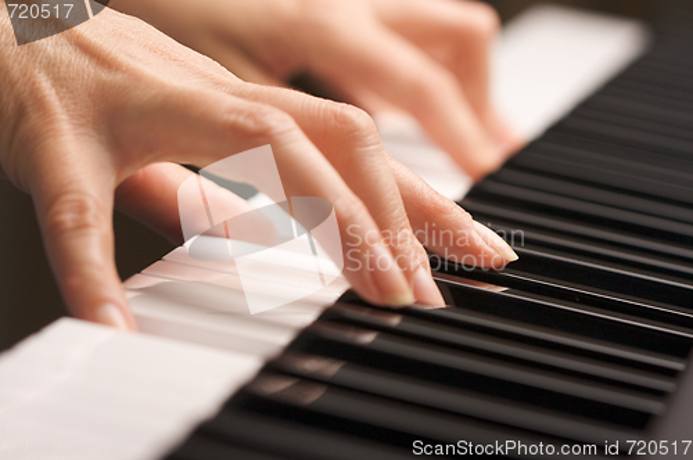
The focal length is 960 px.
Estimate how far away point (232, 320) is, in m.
0.23
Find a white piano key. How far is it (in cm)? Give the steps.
Location: (226, 301)
Edge pixels: (126, 284), (316, 316)
Size in the image = sqrt((316 - 126)^2 + (316 - 284)^2) = 193 px
Physical size ≈ 4.7 cm
Distance = focal length * physical size / size in the image = 960 * 4.7 / 193 = 23.4 cm
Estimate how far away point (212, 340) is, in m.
0.22
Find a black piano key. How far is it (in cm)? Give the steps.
Location: (448, 399)
Edge pixels: (270, 363), (636, 438)
Size in the image = sqrt((636 - 270)^2 + (438 - 363)^2) = 374 px
Physical size ≈ 8.2 cm
Distance = focal length * physical size / size in the image = 960 * 8.2 / 374 = 21.0 cm
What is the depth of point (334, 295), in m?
0.24
